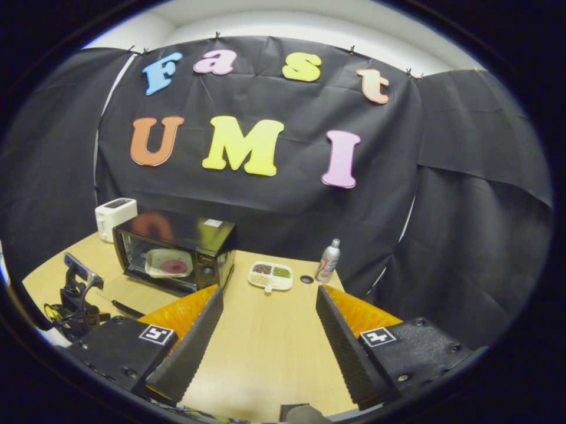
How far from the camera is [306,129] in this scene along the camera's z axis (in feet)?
2.502

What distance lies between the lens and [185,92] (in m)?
0.665

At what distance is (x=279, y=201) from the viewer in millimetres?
829

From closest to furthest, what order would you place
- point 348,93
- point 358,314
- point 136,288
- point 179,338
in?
1. point 179,338
2. point 358,314
3. point 136,288
4. point 348,93

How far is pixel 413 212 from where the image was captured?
2.551 feet

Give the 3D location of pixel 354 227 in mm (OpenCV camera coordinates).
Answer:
(346, 83, 855)

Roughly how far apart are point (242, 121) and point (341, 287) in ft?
3.000

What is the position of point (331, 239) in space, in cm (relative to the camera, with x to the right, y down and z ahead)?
(23.5, 15.1, 87.1)

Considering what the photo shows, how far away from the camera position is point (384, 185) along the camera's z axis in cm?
80.8

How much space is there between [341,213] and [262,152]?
47.1 centimetres

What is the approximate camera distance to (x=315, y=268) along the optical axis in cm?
78.7

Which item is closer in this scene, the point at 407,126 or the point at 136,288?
the point at 136,288

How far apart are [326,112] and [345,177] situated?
0.362 meters

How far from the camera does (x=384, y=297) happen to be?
2.649 feet

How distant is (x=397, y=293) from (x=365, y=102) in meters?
1.091

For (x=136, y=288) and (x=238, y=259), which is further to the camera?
(x=238, y=259)

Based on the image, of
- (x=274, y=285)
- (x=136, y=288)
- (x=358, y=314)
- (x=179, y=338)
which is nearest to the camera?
(x=179, y=338)

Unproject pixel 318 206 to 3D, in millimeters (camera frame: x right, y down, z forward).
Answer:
(158, -29, 834)

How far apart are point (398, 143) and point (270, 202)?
2.402 feet

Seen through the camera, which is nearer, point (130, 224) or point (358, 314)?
point (358, 314)

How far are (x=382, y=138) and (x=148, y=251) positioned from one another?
1.128 meters

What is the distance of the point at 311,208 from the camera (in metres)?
0.836

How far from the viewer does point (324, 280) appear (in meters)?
0.694
